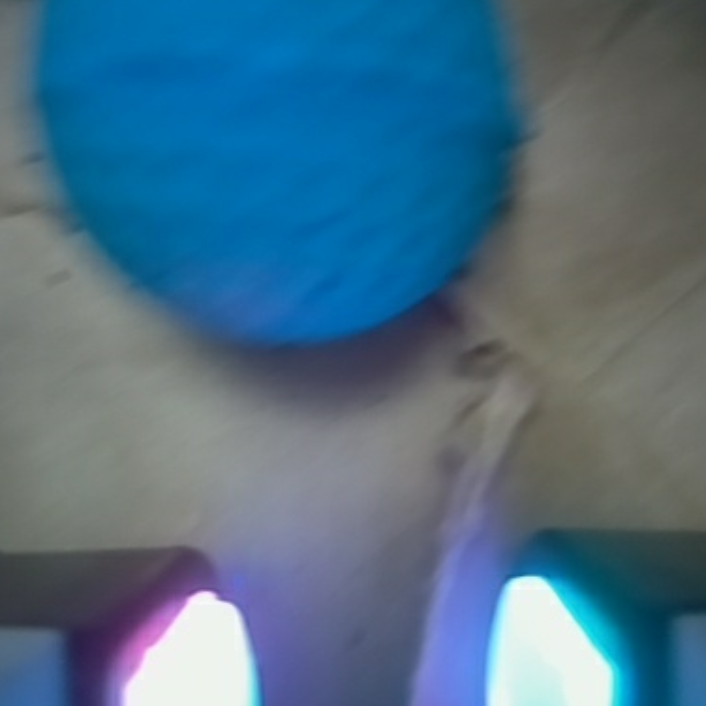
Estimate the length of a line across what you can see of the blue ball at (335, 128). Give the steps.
Actual span ≈ 3.3 cm
Endpoints: (46, 128), (519, 128)
Span in pixels = 519 - 46 = 473 px
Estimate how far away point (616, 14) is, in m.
0.066
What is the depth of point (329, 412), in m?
0.070
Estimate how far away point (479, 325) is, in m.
0.066
